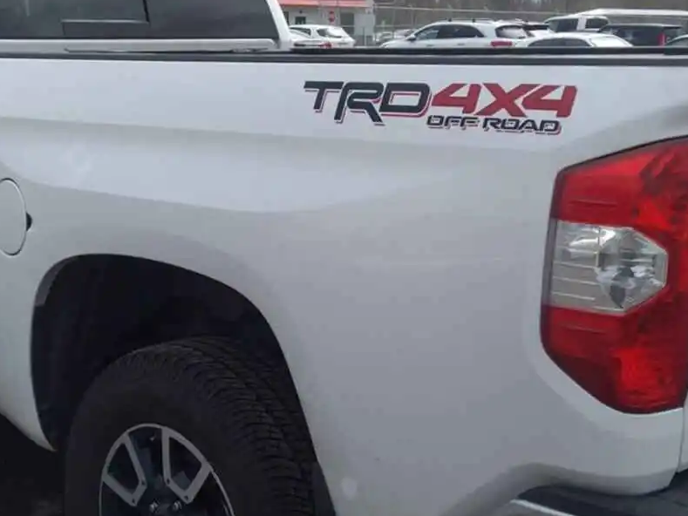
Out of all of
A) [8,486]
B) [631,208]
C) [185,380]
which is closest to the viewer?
[631,208]

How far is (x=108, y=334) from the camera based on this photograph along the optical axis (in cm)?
321

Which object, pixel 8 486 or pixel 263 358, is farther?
pixel 8 486

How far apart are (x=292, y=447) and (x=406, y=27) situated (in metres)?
49.6

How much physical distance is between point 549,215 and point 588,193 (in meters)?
0.07

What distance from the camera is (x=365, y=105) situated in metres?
2.35

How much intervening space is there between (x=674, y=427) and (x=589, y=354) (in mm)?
207

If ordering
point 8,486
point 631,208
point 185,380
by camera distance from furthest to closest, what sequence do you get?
1. point 8,486
2. point 185,380
3. point 631,208

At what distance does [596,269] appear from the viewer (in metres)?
2.05

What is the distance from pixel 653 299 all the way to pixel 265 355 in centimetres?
103

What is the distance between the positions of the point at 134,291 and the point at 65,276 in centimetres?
18

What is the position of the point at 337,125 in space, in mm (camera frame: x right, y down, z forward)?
(-13, -253, 2388)

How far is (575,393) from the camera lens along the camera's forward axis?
2.09m

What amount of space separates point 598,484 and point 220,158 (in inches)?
41.3

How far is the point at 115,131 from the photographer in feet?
9.37

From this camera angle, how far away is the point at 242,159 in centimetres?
257

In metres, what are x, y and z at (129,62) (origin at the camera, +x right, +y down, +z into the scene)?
(-0.50, -0.45, 2.87)

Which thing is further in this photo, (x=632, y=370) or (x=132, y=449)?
(x=132, y=449)

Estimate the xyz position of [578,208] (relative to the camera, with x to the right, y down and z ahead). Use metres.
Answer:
(0.38, -0.08, 2.05)

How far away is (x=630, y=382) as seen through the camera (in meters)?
2.08

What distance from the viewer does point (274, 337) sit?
2.73 metres

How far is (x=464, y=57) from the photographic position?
2383 mm

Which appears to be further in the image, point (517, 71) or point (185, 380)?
point (185, 380)
